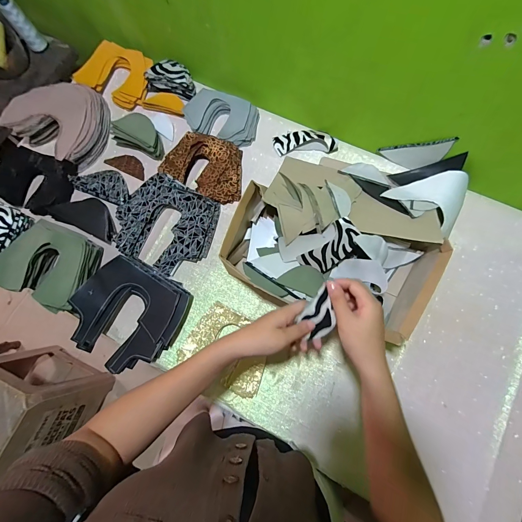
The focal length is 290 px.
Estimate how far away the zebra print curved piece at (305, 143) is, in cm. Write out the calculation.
Endpoints: (272, 145), (336, 142)
Physical size ≈ 14.3 cm
Apparent size = sqrt((336 - 272)^2 + (145 - 142)^2) = 64 px
Distance from the camera = focal length * physical size / apparent size = 290 * 14.3 / 64 = 64.8 cm
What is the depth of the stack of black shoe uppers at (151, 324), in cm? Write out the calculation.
Endpoints: (176, 282), (109, 372)
Physical size ≈ 21.4 cm
Apparent size = sqrt((176 - 109)^2 + (372 - 282)^2) = 112 px
Distance from the camera = focal length * physical size / apparent size = 290 * 21.4 / 112 = 55.4 cm
